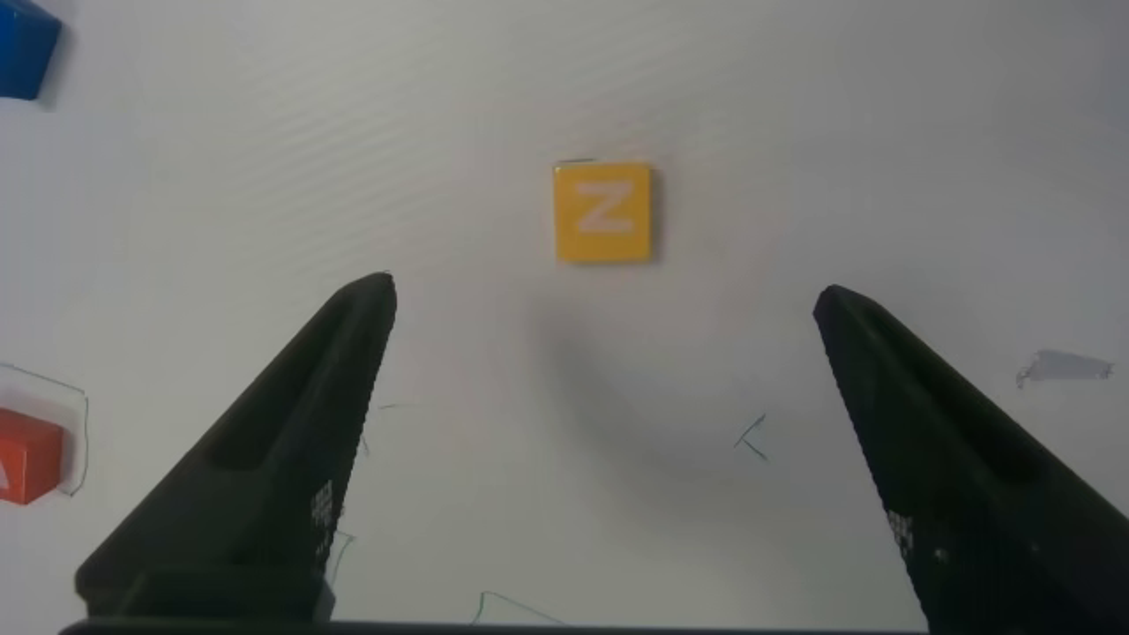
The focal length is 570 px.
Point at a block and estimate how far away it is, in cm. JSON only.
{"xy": [602, 191], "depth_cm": 17.5}
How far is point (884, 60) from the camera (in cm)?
17.3
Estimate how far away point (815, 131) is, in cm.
18.0
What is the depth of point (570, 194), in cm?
17.7
